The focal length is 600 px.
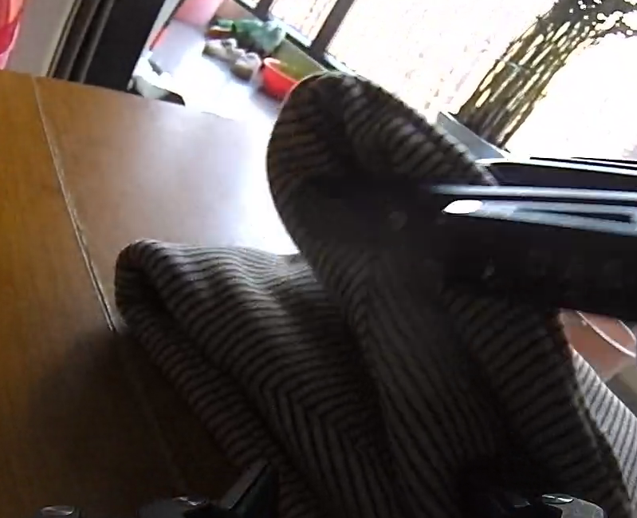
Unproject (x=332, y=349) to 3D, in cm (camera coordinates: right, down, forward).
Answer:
(0.4, 2.4, 16.0)

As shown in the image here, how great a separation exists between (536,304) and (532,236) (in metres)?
0.01

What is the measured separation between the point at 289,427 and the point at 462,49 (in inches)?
103.13

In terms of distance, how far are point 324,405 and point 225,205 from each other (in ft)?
0.67

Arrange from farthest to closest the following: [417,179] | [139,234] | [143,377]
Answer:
1. [139,234]
2. [143,377]
3. [417,179]

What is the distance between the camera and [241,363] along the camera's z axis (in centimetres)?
16.7

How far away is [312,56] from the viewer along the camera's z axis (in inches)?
118.87

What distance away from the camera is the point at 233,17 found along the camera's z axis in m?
3.51

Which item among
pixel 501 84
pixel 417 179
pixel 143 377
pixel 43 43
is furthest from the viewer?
pixel 501 84

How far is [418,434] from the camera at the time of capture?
13.4 cm

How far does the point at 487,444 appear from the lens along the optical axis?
0.429 ft

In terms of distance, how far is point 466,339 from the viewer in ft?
0.46

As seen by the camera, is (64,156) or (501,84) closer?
(64,156)

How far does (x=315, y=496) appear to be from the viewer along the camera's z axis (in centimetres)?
14.9

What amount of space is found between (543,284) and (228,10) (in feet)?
12.62

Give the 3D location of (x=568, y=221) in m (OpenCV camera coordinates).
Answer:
(0.051, -0.009, 0.115)

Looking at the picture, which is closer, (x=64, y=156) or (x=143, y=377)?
(x=143, y=377)

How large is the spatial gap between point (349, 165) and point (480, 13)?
2595mm

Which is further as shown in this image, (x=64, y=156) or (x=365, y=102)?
(x=64, y=156)

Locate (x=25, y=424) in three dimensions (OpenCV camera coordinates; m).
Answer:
(-0.087, 0.046, 0.156)

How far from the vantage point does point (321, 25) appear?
3.09m

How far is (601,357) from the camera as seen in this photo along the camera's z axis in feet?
4.80

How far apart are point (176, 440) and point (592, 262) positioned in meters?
0.14
